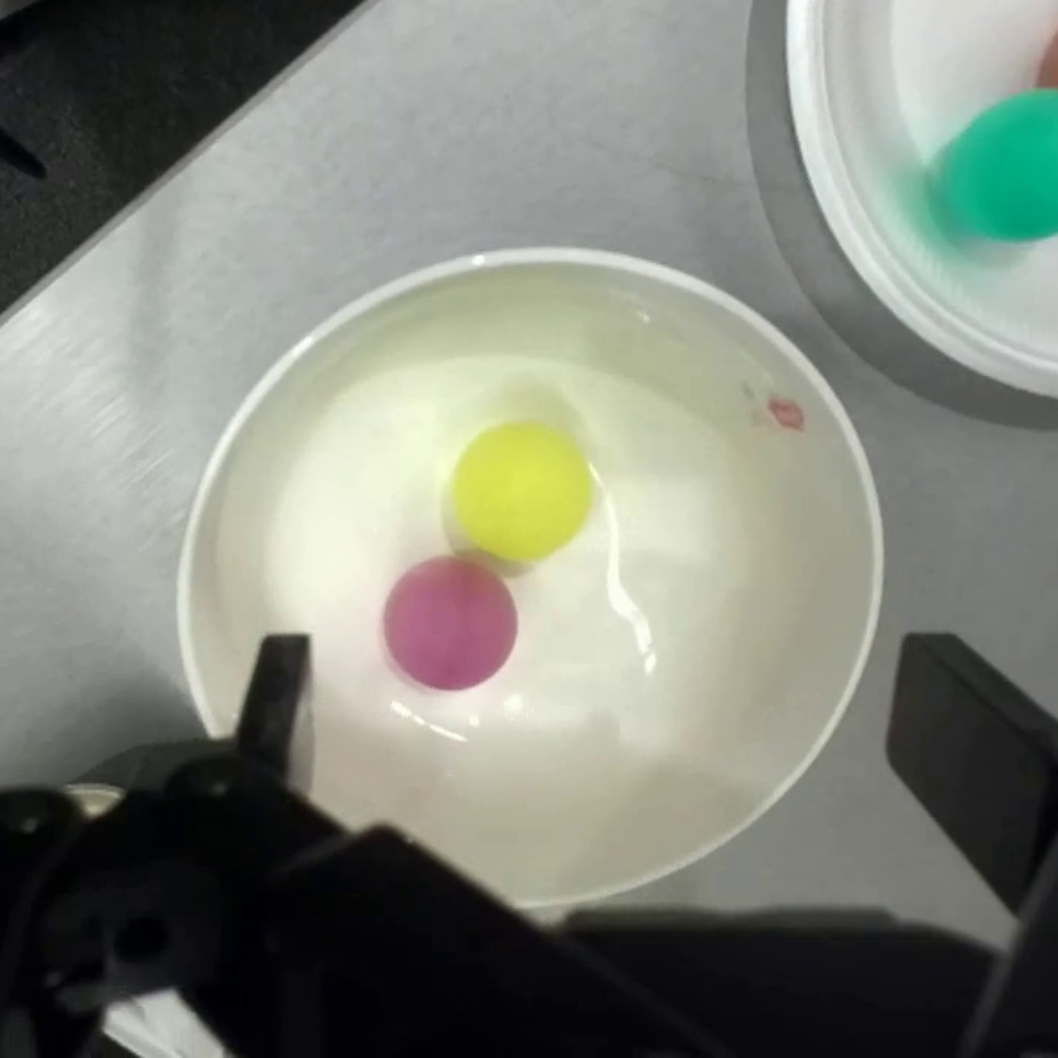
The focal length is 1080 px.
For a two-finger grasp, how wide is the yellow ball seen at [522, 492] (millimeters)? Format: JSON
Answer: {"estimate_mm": 40}
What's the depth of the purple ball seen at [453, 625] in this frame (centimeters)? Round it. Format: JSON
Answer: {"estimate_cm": 31}
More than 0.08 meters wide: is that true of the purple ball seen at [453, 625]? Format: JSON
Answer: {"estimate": false}
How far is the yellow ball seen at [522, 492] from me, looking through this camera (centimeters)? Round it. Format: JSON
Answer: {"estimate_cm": 29}
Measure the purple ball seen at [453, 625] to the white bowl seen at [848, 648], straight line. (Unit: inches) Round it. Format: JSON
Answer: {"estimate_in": 4}
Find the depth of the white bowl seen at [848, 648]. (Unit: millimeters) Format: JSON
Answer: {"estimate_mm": 277}
